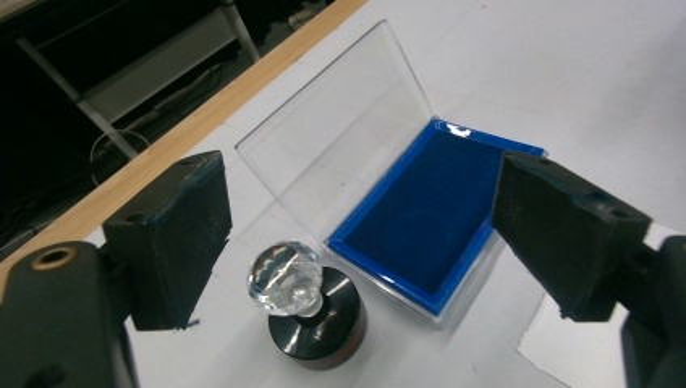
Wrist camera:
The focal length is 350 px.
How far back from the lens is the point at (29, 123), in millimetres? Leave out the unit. 1266
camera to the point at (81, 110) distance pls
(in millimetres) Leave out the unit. 1356
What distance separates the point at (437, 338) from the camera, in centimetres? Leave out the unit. 18.8
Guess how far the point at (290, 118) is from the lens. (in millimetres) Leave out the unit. 210
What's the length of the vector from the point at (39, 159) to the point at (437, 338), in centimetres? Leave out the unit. 168.0
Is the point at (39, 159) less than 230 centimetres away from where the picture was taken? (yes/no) yes
